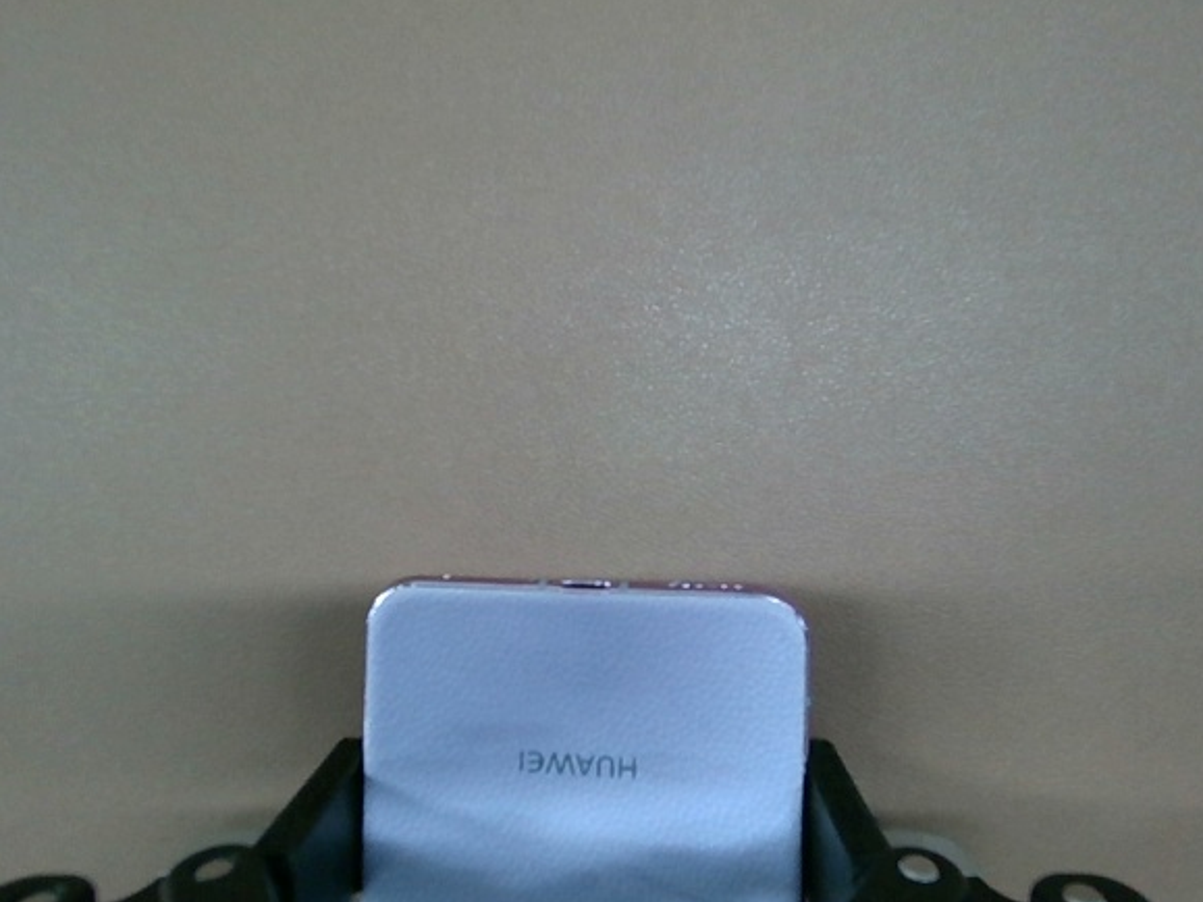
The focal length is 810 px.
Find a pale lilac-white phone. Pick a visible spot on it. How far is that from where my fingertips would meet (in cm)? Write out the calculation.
Where the fingertips would meet: at (585, 766), depth ≈ 16.4 cm
Pale lilac-white phone: at (584, 745), depth ≈ 12.8 cm
Ahead = object depth - fingertip depth = 12.8 - 16.4 = -3.6 cm
Right of the fingertips ≈ 0.2 cm
Down from the fingertips ≈ -1.7 cm
Total distance = sqrt(ahead^2 + right^2 + down^2) = sqrt((-3.6)^2 + 0.2^2 + (-1.7)^2) = 4.0 cm
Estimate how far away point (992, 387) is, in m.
0.146
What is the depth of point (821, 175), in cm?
14.8
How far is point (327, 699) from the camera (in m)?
0.148
